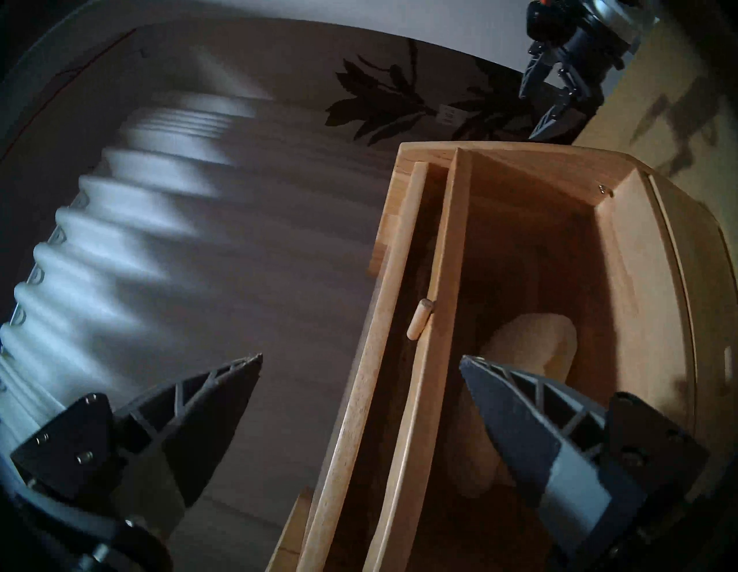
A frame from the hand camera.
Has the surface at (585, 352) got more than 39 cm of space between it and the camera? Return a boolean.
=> False
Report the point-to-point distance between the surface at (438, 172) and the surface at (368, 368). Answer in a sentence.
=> The direct distance between the surface at (438, 172) and the surface at (368, 368) works out to 21.7 cm.
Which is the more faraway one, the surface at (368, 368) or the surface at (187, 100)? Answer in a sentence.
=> When the surface at (368, 368) and the surface at (187, 100) are compared by camera distance, the farther is the surface at (187, 100).
